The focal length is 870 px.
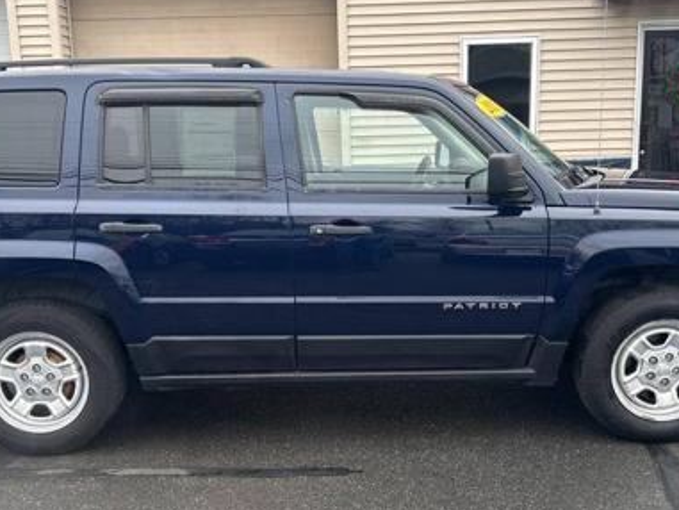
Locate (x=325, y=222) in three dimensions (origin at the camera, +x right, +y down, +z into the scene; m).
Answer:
(-0.07, -0.15, 4.14)

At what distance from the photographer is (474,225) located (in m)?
4.14

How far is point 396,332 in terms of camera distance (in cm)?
426

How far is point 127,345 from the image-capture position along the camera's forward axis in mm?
4296

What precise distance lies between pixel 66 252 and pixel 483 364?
2.10m

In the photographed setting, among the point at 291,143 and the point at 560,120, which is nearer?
the point at 291,143

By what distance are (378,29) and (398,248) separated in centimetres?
602

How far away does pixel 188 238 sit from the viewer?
4.13m

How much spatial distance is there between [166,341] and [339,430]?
3.54ft

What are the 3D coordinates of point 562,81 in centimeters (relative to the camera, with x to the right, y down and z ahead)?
(246, -191, 971)

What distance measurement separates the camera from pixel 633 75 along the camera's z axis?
9614 mm

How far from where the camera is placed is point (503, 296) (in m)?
4.21

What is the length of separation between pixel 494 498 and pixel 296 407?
5.12 ft

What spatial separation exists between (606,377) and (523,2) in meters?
6.26

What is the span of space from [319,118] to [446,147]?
0.64 metres

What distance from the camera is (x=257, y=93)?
168 inches

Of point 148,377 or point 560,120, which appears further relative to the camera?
point 560,120

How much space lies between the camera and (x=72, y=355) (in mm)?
4336

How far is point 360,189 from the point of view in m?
4.22

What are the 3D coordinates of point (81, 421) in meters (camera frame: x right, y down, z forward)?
(-1.30, 0.84, 4.38)

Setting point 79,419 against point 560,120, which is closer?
point 79,419
